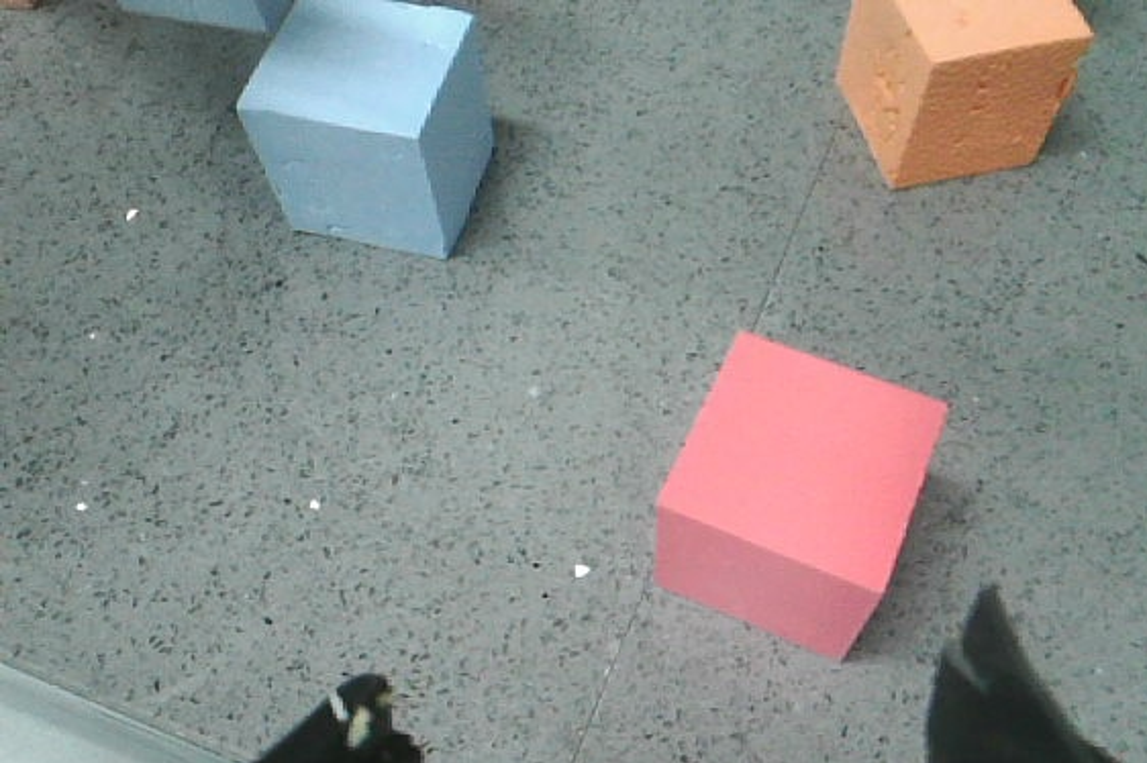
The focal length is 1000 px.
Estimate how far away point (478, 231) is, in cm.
37.6
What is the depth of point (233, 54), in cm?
41.8
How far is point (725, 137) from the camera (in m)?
0.399
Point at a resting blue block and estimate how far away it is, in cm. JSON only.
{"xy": [364, 113], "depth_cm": 32.3}
